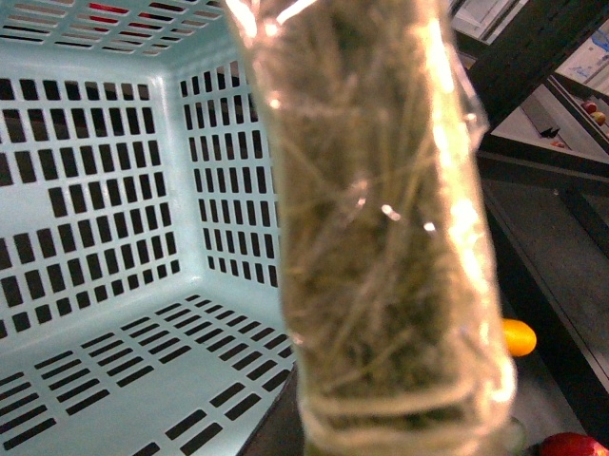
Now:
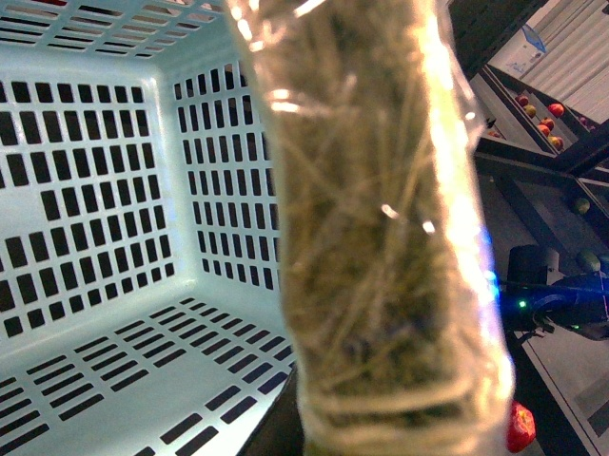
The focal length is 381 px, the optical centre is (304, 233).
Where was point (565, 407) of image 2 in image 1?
out of view
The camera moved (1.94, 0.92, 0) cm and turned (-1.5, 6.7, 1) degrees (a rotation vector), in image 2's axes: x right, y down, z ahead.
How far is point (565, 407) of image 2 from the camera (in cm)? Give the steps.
In image 1: out of view, so can't triangulate
Depth ≈ 71.4 cm
